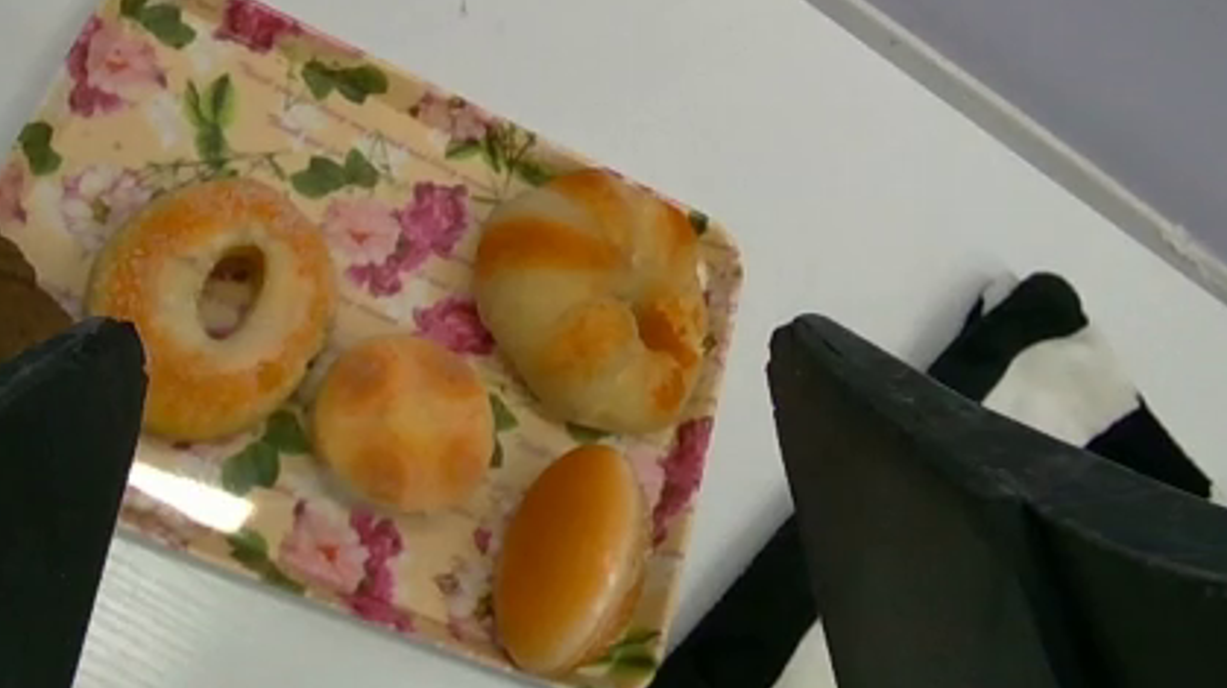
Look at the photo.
**Question:** Facing the camera, which way do I nudge the knotted bread @ (593,297) so it gets nearer the round roll @ (408,417), my right or left?
**Answer:** right

**Question:** In a NumPy image array indexed as img[row, col] with row 0 at the top, is the row index of the knotted bread @ (593,297) smaller than that of the round roll @ (408,417)?
**Answer:** yes

**Question:** With image x growing to the right, if the target is the knotted bread @ (593,297) and the gripper is at the round roll @ (408,417), is the error (target x minus gripper x) positive or negative?
**Answer:** positive

